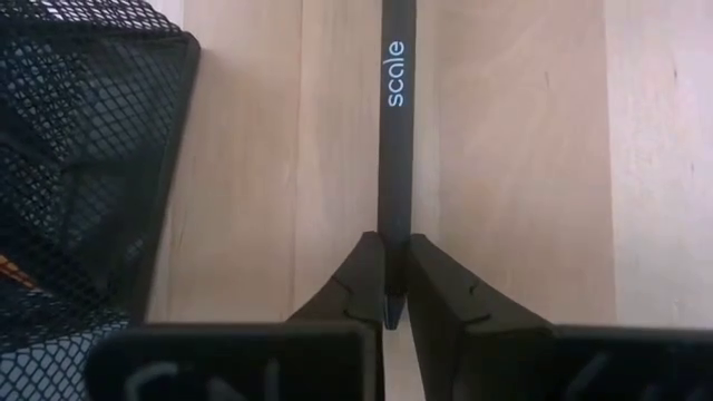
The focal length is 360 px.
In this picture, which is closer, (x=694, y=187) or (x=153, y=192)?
(x=694, y=187)

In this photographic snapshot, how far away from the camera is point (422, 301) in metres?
0.075

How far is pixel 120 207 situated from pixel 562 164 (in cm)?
14.5

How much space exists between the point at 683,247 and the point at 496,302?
7.1cm

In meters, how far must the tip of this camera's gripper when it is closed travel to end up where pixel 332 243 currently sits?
0.022

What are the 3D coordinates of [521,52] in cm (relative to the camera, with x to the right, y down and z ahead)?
(5.3, -4.6, 11.3)

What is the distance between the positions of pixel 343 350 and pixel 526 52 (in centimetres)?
11.2

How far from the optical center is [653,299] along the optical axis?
3.88 inches

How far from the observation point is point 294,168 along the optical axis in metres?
0.126

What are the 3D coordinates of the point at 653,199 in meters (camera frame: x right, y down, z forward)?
(0.084, 0.000, 0.101)

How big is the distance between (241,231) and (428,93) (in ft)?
0.264

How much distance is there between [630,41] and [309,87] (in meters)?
0.101

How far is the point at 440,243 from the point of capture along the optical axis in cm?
11.3

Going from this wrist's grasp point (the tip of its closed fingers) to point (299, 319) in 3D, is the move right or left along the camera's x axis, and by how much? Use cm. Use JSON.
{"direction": "left", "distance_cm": 2.0}

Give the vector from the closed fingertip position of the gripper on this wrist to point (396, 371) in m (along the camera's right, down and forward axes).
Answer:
(0.002, 0.035, 0.003)

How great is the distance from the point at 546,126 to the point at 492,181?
0.023 m

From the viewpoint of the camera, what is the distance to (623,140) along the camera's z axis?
10.4cm

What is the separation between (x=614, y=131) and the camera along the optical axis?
0.343ft

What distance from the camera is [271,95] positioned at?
0.131 m

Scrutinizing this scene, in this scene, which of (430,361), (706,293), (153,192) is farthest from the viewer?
(153,192)

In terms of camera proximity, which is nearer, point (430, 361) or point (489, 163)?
point (430, 361)

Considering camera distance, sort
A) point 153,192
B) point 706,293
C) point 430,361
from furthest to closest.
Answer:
point 153,192 → point 706,293 → point 430,361

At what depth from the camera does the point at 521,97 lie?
0.366 feet

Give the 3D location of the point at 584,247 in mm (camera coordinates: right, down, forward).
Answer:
(66, 14, 104)

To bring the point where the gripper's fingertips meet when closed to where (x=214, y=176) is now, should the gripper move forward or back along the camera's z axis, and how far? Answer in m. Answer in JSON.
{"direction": "forward", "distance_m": 0.024}

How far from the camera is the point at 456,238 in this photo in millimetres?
112
